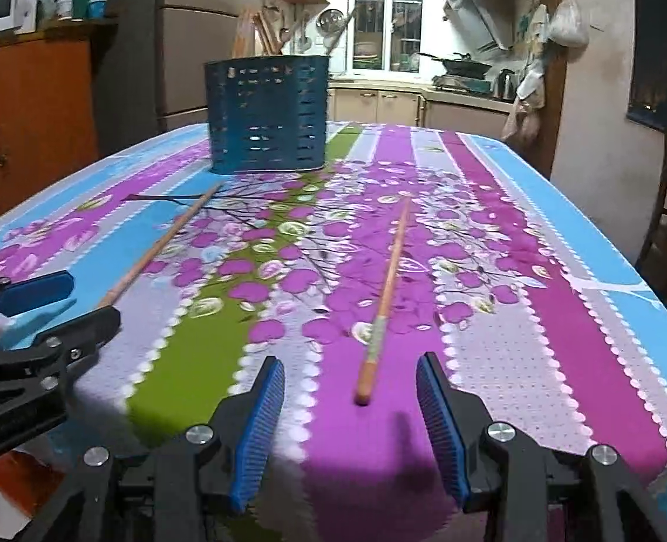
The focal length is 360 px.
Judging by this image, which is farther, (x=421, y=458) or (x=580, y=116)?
(x=580, y=116)

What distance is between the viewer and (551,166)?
134.4 cm

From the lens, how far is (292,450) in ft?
0.399

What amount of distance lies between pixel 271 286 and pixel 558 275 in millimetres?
204

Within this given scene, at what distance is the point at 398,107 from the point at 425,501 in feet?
10.791

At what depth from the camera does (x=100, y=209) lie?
0.338m

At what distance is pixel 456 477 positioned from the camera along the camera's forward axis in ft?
0.214

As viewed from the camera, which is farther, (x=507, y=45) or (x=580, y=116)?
(x=507, y=45)

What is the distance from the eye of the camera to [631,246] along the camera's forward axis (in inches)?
55.95

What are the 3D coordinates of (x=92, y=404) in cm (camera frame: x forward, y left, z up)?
(13.0, 11.2, -6.0)

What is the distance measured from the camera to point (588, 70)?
1084mm

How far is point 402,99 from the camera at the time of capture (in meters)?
2.923

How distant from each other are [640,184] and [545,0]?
1015 mm

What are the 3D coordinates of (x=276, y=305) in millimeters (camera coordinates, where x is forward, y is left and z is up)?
(199, 32, -19)

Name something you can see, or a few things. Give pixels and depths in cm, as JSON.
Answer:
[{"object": "chopstick", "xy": [387, 290], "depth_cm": 20.7}]

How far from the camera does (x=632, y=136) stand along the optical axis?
1.169m

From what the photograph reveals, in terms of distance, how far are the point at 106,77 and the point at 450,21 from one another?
3248 millimetres

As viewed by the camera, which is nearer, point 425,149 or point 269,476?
point 269,476
